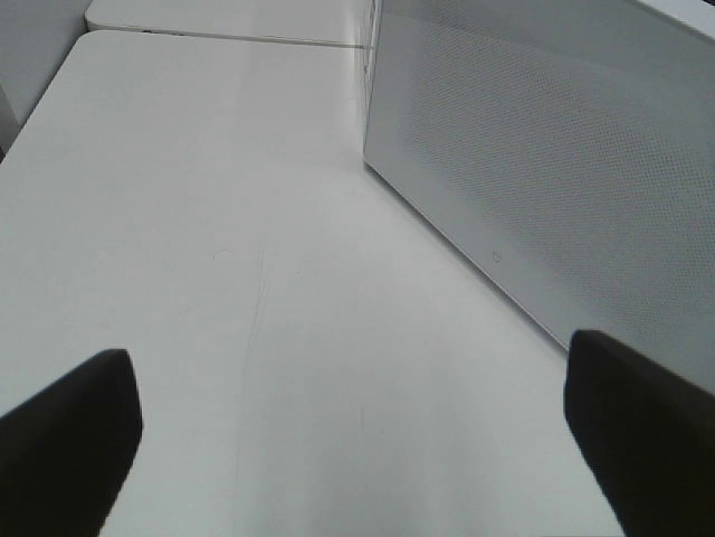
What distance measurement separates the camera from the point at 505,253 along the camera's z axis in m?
0.429

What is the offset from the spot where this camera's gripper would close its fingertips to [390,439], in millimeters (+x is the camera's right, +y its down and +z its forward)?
(23, 97, 245)

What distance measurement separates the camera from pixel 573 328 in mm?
402

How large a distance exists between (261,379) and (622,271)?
248 millimetres

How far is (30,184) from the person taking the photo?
1.640 ft

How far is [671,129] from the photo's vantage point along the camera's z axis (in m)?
0.284

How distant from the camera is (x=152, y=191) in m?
0.504

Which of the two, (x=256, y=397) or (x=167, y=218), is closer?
(x=256, y=397)

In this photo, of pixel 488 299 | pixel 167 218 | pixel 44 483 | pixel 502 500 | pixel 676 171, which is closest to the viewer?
pixel 44 483

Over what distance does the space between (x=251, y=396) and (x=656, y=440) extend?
32.1cm

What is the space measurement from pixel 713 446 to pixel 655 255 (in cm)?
27.4

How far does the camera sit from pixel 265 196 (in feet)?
1.676

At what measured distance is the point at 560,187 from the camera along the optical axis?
358 mm

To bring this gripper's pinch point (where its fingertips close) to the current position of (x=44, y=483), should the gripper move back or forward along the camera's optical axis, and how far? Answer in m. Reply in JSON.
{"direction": "back", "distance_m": 0.034}

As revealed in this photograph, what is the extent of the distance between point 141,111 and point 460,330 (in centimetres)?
40.0

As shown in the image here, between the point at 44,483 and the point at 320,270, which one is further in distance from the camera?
the point at 320,270

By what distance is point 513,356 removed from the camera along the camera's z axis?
1.363 feet

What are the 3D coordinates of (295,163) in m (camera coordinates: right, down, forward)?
(-0.059, -0.079, 0.544)

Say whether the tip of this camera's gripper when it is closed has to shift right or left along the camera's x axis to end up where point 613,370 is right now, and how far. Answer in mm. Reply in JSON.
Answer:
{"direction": "right", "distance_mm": 47}

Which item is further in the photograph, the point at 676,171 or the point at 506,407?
the point at 506,407

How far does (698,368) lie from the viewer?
0.327 metres

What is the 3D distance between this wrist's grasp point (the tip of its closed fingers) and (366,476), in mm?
255

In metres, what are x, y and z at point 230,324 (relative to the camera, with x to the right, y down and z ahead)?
(-0.094, 0.061, 0.416)

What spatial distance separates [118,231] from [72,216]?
45 millimetres

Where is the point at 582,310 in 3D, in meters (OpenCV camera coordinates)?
(0.159, 0.046, 0.387)

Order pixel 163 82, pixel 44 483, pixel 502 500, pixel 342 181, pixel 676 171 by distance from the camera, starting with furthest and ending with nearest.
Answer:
pixel 163 82
pixel 342 181
pixel 502 500
pixel 676 171
pixel 44 483

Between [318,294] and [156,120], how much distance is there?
0.911 feet
